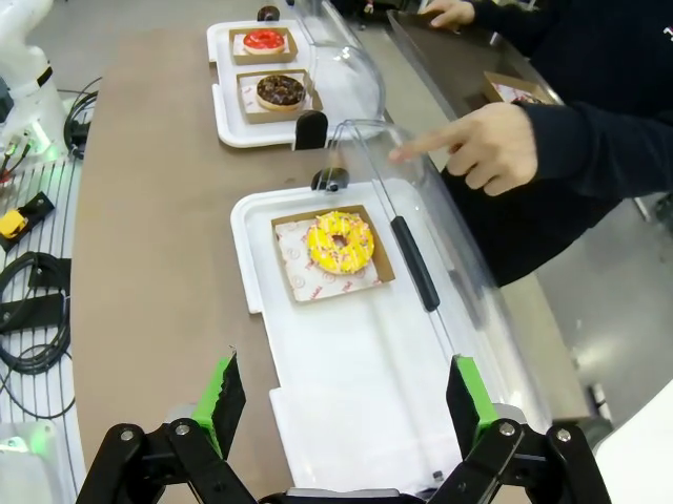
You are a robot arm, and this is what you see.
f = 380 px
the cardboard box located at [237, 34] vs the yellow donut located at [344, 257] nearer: The yellow donut.
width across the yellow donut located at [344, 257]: 3.6 in.
